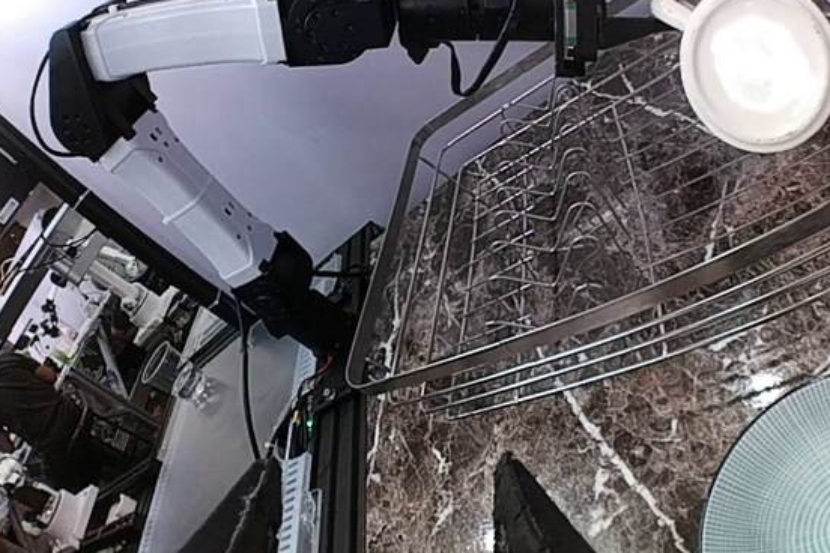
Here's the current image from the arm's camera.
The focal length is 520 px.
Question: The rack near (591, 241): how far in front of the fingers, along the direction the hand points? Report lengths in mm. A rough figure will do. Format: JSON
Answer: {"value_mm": 300}

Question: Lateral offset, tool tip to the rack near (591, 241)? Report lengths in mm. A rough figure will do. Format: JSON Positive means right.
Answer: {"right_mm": 170}

